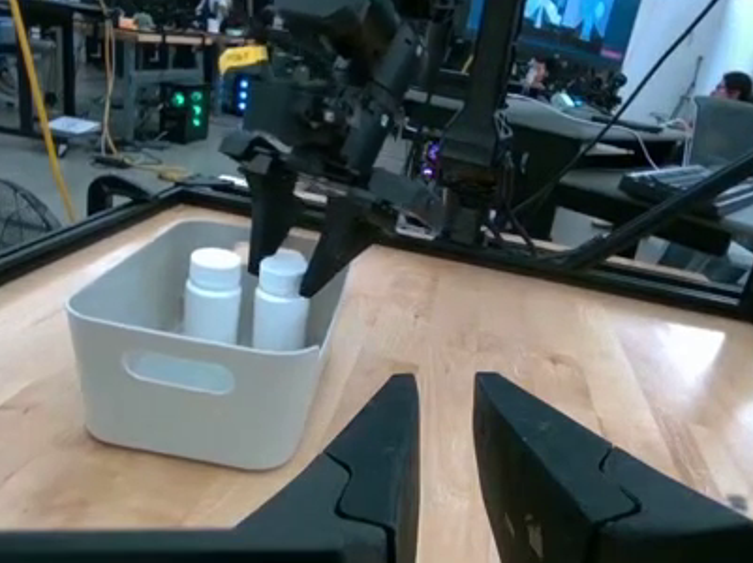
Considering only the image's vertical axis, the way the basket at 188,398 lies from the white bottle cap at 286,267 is down.
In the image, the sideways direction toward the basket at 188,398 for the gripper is left.
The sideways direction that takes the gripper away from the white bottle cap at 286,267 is right.
